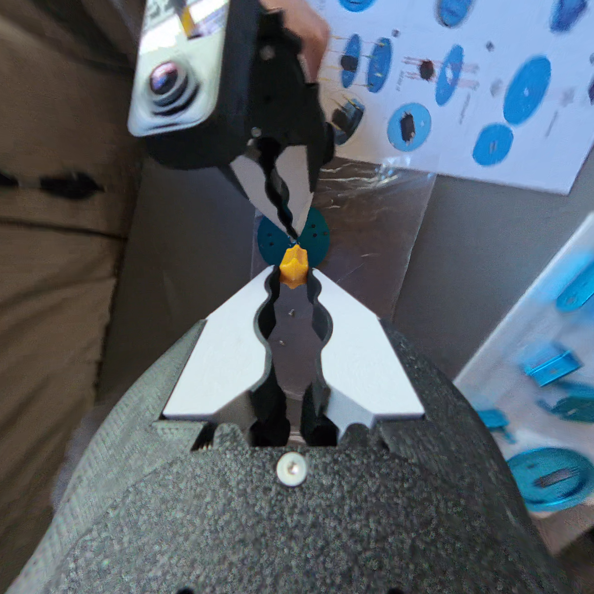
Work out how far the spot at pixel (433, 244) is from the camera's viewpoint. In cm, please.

Roughly 26.8 centimeters.

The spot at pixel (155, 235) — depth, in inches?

Roughly 11.6 inches.

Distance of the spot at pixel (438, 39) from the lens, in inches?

Roughly 8.4 inches.

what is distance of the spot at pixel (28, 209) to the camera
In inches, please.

Roughly 8.4 inches.

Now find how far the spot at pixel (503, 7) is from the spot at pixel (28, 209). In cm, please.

Roughly 43.1 centimeters.

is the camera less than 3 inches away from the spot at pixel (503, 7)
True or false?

False.

